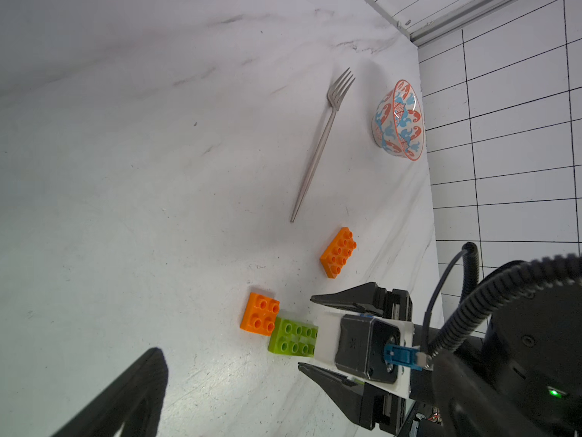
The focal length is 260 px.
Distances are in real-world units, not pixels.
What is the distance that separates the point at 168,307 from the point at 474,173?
27.04 inches

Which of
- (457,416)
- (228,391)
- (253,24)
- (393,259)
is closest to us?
(457,416)

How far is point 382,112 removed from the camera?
0.393m

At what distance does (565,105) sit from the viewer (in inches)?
18.83

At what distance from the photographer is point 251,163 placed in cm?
25.7

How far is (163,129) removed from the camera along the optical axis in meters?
0.201

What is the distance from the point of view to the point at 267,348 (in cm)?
26.0

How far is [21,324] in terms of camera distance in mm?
146

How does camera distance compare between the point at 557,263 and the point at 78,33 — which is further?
the point at 78,33

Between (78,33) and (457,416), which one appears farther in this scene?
(78,33)

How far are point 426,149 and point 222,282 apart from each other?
596 mm

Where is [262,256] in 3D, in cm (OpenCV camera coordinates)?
(-2.8, 3.6, 26.1)

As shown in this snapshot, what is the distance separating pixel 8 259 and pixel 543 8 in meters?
0.839

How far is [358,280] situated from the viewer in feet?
1.253

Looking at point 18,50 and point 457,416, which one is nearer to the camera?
point 457,416

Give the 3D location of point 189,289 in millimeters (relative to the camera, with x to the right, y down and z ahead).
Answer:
(-80, 53, 210)

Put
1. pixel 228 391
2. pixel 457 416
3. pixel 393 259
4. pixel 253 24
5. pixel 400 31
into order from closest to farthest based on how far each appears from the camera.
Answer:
1. pixel 457 416
2. pixel 228 391
3. pixel 253 24
4. pixel 393 259
5. pixel 400 31

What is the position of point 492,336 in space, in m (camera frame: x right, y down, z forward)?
(0.119, 0.065, 0.148)

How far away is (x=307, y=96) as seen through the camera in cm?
31.9

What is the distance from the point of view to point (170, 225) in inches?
7.92

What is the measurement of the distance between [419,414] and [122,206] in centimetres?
59.0

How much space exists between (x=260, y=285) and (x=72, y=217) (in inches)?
6.04

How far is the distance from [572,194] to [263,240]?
0.633 meters
